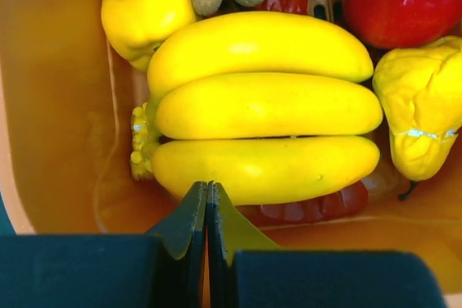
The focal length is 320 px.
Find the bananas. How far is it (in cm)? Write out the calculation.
Location: (264, 112)
Opposite edges: (253, 204), (261, 11)
Span in pixels = √((261 − 253)² + (204 − 11)²) = 193 px
True span ≈ 10.7 cm
Depth = focal length × true span ÷ span in pixels = 320 × 10.7 ÷ 193 = 17.7 cm
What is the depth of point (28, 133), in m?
0.148
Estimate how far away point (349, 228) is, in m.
0.205
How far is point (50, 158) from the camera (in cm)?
16.1
